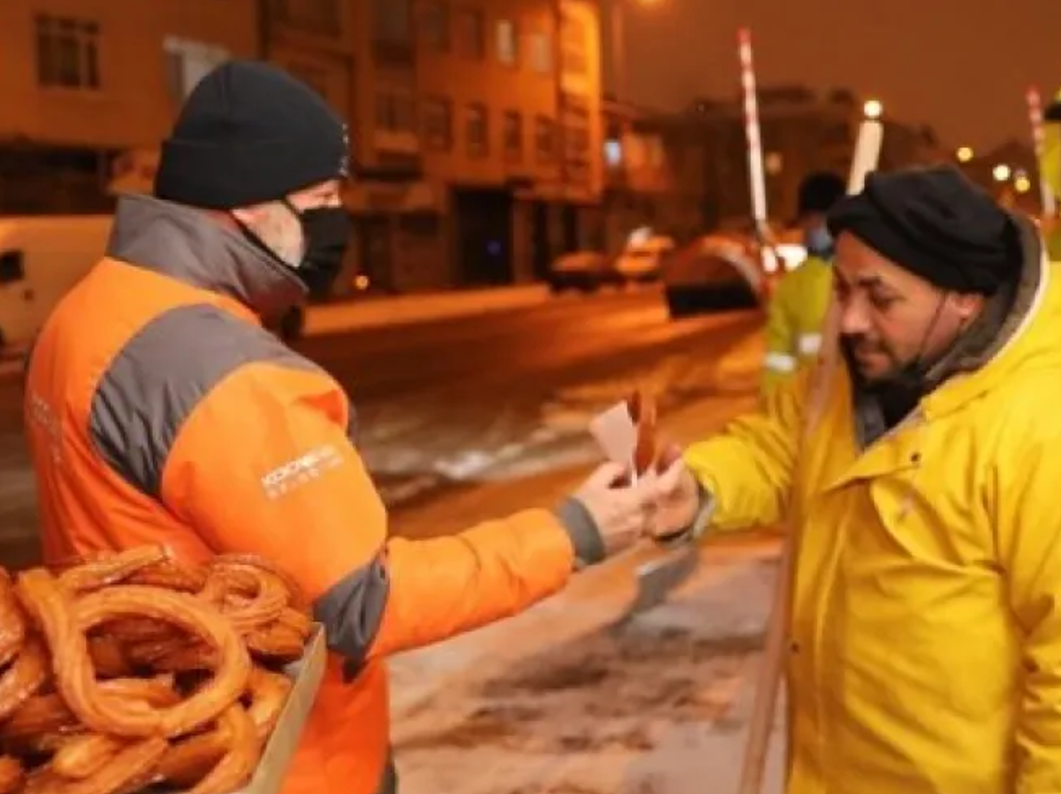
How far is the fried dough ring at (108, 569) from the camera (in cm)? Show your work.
Opposite edges: (58, 583), (171, 554)
Actual size ≈ 14.7 cm
Size in pixels = sqrt((171 - 58)^2 + (583 - 554)^2) = 117 px
Focal length ≈ 1410 px
Distance = focal length * actual size / size in pixels = 1410 * 14.7 / 117 = 177.2 cm
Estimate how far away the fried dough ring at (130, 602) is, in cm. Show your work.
Opposite edges: (38, 628), (252, 662)
Actual size ≈ 25.3 cm
Size in pixels = sqrt((252 - 38)^2 + (662 - 628)^2) = 217 px
Distance = focal length * actual size / size in pixels = 1410 * 25.3 / 217 = 164.4 cm
